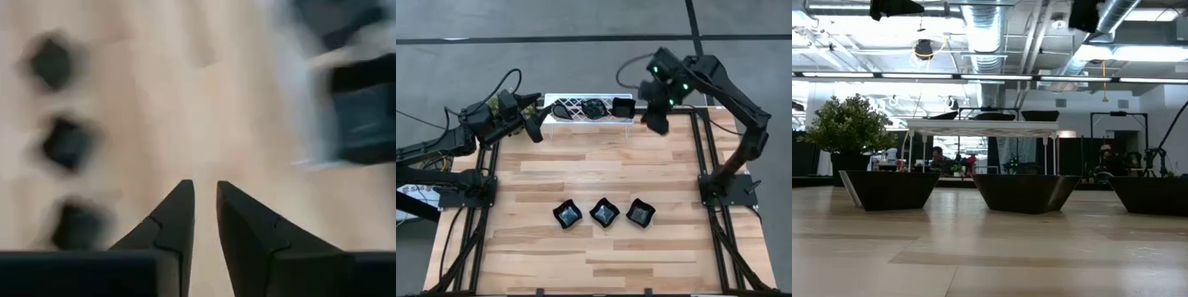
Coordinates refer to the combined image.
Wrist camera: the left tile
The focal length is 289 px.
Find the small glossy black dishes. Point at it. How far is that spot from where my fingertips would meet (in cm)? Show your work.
Where the fingertips would meet: pixel (205, 191), depth ≈ 10.9 cm
Small glossy black dishes: pixel (67, 145), depth ≈ 45.8 cm
Ahead = object depth − fingertip depth = 45.8 − 10.9 = 34.9 cm
Right of the fingertips ≈ -18.5 cm
Down from the fingertips ≈ -1.3 cm
Straight-line distance = √(ahead² + right² + down²) = √(34.9² + (-18.5)² + (-1.3)²) = 39.5 cm
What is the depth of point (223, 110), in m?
0.451
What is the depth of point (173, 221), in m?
0.072
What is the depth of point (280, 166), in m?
0.426
